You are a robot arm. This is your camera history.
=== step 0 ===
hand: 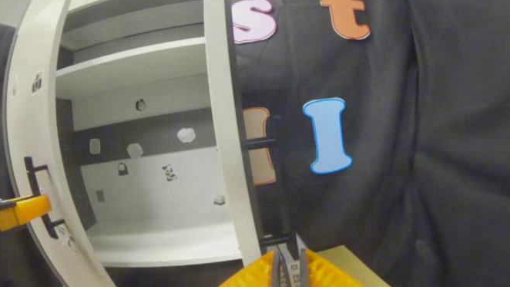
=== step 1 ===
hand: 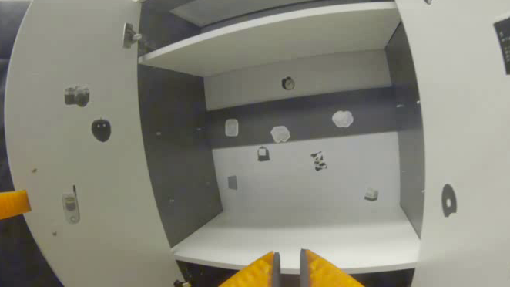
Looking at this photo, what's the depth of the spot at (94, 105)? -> 34.3 centimetres.
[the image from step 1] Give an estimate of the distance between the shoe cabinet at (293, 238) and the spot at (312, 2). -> 68.1 centimetres.
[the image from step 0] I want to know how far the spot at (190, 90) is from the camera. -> 69.1 centimetres.
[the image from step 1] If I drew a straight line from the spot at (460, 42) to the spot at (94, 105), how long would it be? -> 48.4 centimetres.
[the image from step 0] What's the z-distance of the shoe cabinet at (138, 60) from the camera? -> 44.7 centimetres.
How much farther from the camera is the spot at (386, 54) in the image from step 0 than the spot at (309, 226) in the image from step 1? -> 17.7 centimetres.
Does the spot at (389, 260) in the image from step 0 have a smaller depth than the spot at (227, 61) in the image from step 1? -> No.
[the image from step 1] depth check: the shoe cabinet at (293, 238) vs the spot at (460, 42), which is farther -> The shoe cabinet at (293, 238).
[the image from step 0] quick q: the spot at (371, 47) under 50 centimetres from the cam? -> No.
